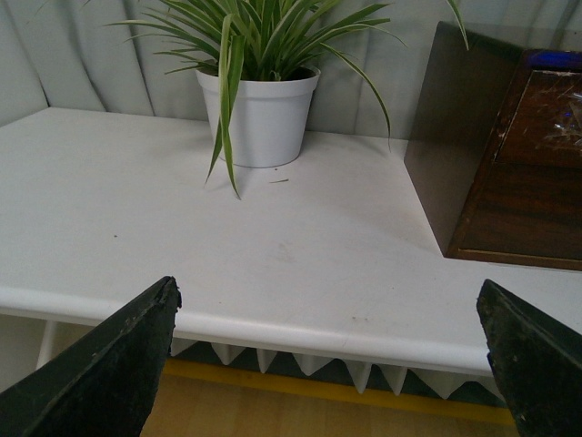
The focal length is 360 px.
[request] Under 1000 millimetres from the camera, the point at (400, 67)?
[reply] Yes
[request] i need the depth for the point at (422, 332)
Answer in a sentence.
[reply] Measured from the camera, the point at (422, 332) is 311 millimetres away.
[request] Out of the point at (217, 283) and the point at (191, 167), which one is the farther away? Answer in a sentence.
[reply] Of the point at (217, 283) and the point at (191, 167), the one farther from the camera is the point at (191, 167).
